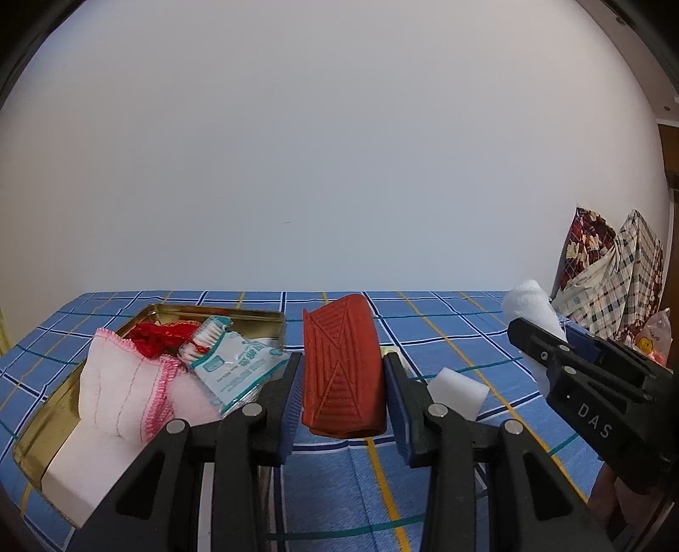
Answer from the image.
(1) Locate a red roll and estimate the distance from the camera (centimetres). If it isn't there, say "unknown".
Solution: x=340, y=370, 11.0 cm
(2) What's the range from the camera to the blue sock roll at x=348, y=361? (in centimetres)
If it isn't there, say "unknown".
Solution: unknown
